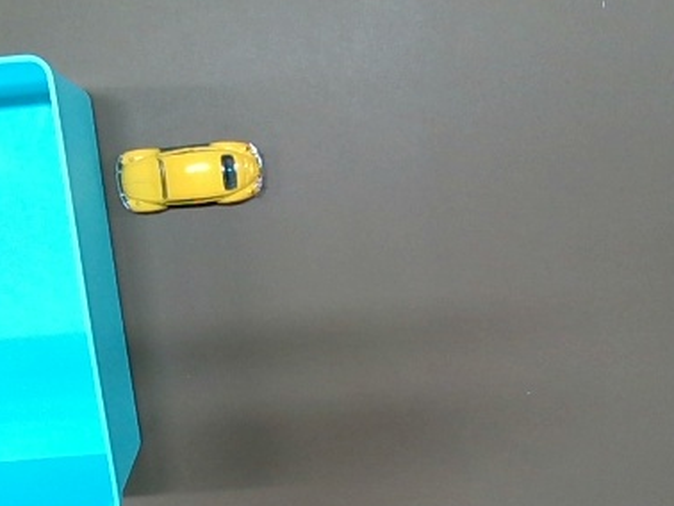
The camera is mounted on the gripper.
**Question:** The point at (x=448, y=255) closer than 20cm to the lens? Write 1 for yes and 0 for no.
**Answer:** 0

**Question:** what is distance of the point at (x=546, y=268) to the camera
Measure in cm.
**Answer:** 56.3

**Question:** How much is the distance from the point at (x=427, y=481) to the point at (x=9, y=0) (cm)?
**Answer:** 50.6

